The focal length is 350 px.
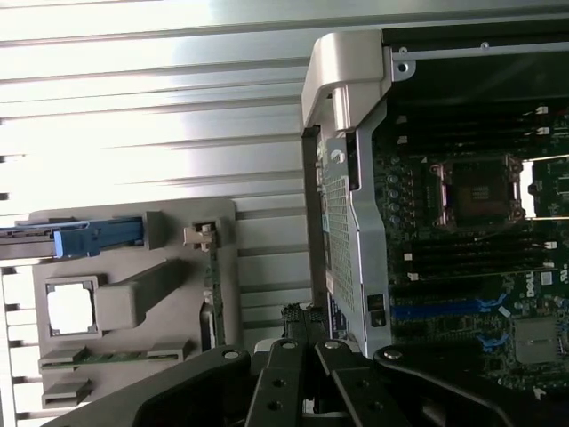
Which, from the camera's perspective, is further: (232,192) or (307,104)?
(232,192)

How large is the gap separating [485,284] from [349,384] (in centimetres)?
33.9

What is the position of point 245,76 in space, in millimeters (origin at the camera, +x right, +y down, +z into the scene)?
(-40, -149, 370)

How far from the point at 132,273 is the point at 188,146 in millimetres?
148

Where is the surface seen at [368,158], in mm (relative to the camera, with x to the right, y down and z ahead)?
(54, -38, 223)

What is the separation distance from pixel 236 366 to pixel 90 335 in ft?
1.075

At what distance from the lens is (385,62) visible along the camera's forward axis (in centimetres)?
20.8

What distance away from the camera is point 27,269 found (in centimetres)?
37.4

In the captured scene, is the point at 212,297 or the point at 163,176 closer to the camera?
the point at 212,297

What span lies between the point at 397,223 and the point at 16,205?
0.407 metres

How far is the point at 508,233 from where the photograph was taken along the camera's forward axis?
359 mm

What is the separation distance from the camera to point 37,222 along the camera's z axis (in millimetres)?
365

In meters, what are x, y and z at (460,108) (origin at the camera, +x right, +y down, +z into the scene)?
(0.180, -0.111, 0.353)

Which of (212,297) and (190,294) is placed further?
(190,294)

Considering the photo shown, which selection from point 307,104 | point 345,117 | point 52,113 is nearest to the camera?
point 345,117

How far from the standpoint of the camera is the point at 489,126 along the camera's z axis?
35.6cm

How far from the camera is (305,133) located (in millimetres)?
344

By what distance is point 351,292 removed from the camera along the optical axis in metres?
0.239

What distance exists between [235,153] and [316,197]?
0.324ft

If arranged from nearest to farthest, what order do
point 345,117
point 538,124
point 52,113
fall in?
point 345,117, point 538,124, point 52,113

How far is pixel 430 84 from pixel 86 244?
286 mm

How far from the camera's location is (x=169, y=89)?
371 mm

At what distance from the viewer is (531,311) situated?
0.364 meters
